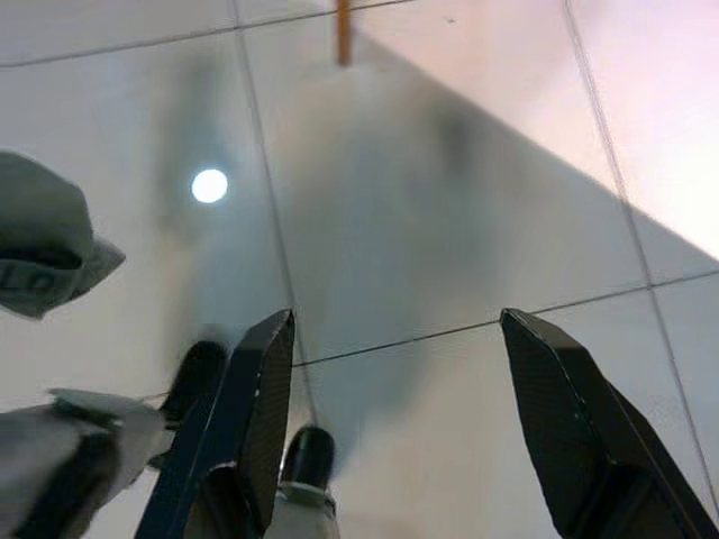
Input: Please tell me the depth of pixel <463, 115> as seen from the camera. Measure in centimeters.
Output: 78.7
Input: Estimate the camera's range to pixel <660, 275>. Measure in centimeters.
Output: 73.9
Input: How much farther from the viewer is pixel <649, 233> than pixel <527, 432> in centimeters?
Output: 64.5
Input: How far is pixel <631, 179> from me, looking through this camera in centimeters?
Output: 76.0
